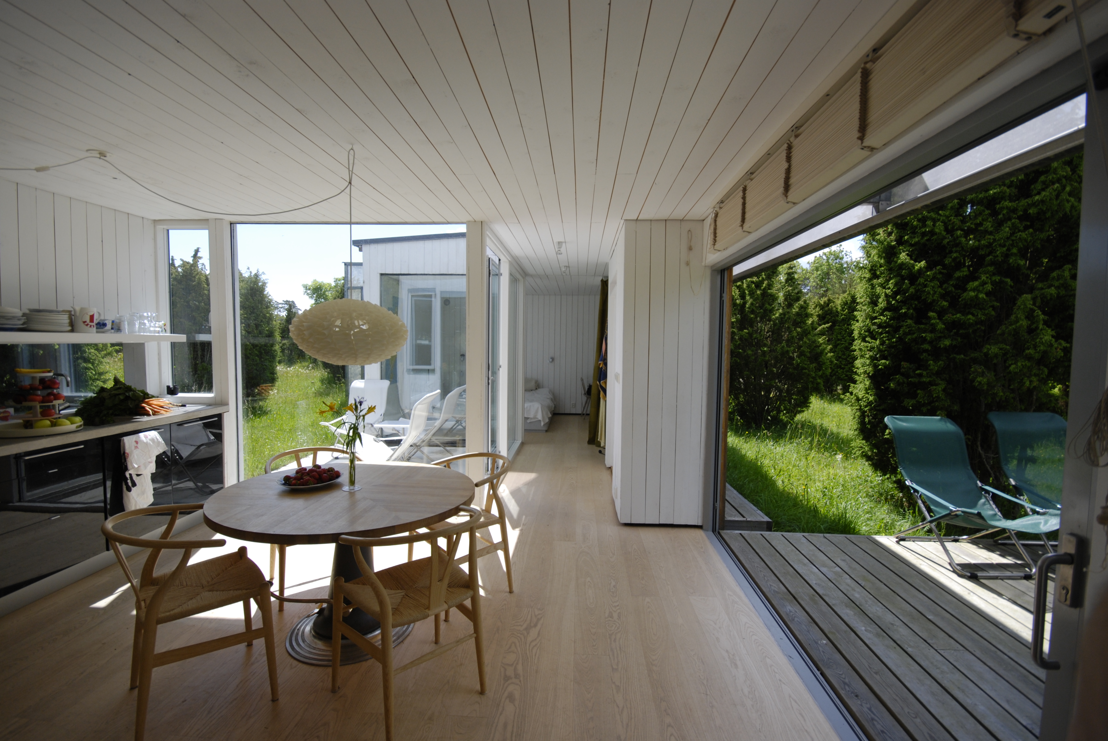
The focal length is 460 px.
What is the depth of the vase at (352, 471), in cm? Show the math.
Endpoints: (354, 451), (347, 491)
Physical size ≈ 20.2 cm
Size in pixels = √((354 - 347)² + (491 - 451)²) = 41 px
Distance = focal length · physical size / size in pixels = 460 · 20.2 / 41 = 226.6 cm
